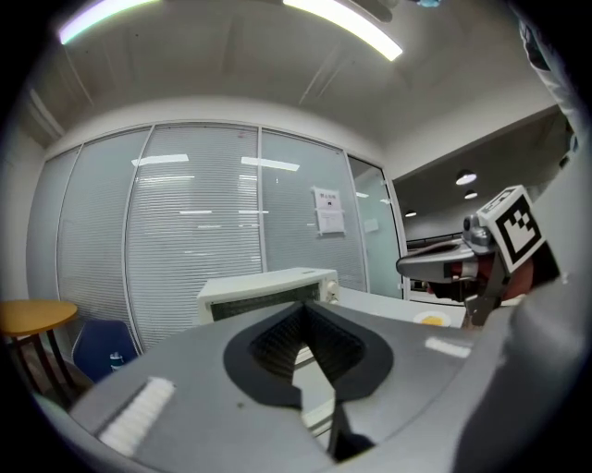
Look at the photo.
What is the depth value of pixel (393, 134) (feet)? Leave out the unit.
6.0
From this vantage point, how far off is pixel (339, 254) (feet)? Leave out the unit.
4.3
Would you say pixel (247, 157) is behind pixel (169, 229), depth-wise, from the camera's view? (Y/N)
Y
